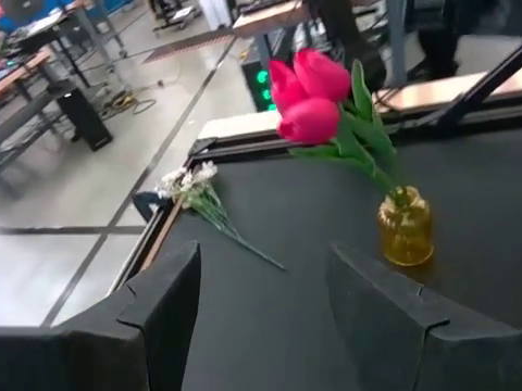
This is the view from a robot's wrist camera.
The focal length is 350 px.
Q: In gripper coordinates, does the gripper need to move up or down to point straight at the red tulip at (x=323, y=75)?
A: up
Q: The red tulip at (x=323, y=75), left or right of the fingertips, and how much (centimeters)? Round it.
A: right by 5
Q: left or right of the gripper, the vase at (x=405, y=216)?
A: right
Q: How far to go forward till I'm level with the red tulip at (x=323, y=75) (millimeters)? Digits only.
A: 164
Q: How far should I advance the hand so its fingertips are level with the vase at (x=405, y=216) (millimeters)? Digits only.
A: 279
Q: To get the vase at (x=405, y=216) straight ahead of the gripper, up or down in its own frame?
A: down
